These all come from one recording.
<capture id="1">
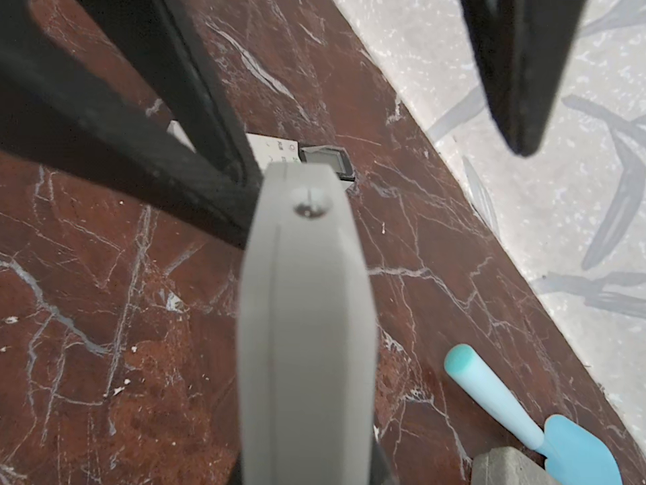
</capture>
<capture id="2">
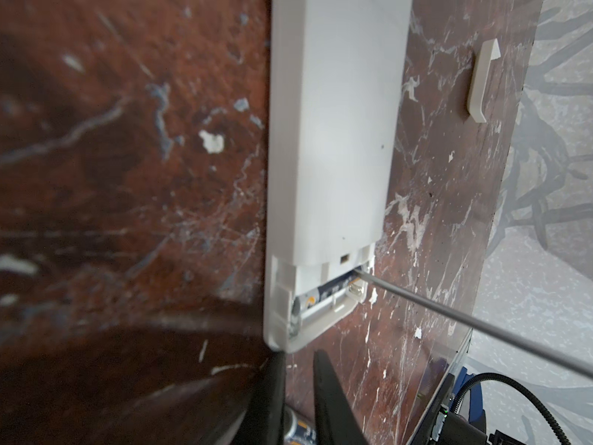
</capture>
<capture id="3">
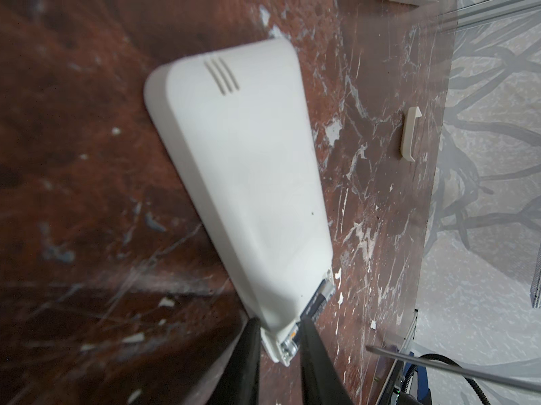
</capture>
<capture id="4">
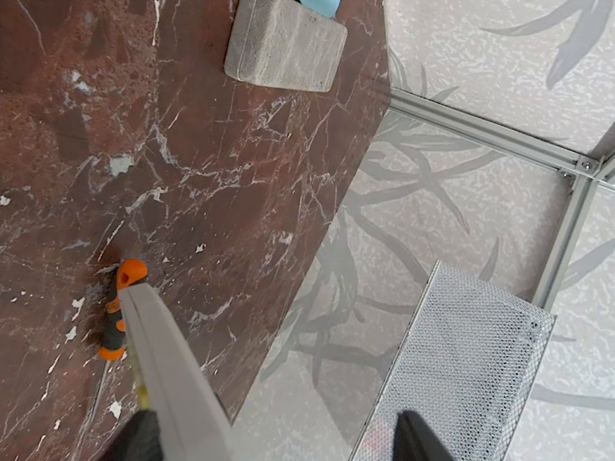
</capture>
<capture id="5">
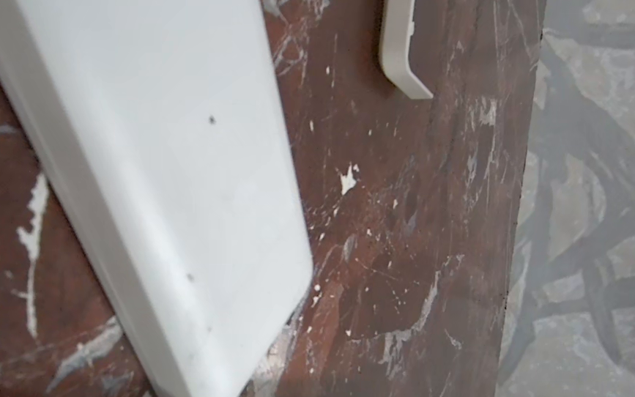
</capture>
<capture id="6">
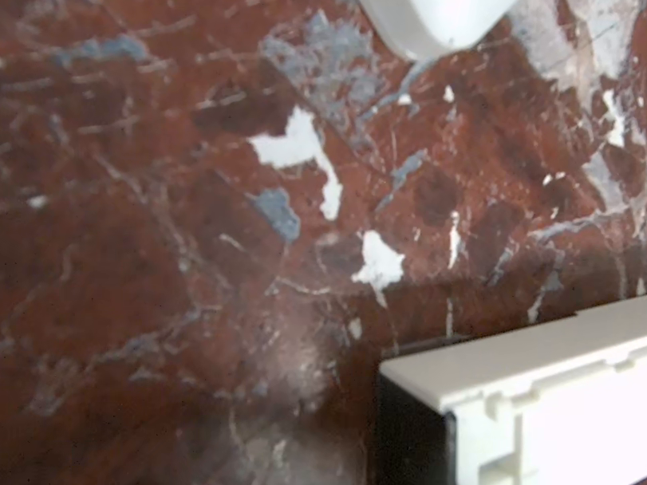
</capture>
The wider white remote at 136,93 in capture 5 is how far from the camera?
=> 7.3 centimeters
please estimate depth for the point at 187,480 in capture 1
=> 23.3 centimeters
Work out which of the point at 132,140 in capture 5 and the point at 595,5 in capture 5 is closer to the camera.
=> The point at 132,140 in capture 5
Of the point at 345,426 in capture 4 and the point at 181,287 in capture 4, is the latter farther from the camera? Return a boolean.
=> False
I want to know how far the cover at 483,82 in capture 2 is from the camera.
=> 20.5 centimeters
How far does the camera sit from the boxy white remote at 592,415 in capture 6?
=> 8.6 centimeters
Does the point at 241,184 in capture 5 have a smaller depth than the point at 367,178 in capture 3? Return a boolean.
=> True
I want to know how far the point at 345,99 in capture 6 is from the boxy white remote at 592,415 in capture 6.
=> 6.6 centimeters
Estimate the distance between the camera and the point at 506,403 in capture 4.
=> 74.7 centimeters
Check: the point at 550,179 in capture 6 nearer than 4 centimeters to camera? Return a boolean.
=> False
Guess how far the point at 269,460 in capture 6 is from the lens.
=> 9.1 centimeters
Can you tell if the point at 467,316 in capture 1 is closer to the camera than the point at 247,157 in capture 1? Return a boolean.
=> False
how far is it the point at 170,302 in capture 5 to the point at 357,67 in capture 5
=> 12.8 centimeters
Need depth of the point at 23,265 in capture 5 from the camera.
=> 7.2 centimeters
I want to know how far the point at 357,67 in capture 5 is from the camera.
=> 19.0 centimeters
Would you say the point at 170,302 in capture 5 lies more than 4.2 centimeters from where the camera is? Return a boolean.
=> True
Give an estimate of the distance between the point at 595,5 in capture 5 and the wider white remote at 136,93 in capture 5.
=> 61.5 centimeters
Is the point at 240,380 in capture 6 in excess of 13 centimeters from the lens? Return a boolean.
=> False
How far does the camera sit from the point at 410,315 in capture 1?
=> 37.6 centimeters
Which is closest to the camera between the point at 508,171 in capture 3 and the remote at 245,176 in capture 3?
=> The remote at 245,176 in capture 3
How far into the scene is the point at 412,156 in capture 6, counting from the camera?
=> 9.5 centimeters
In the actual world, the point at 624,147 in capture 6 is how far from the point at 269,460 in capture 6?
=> 10.0 centimeters
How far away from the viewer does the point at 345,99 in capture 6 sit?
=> 8.9 centimeters
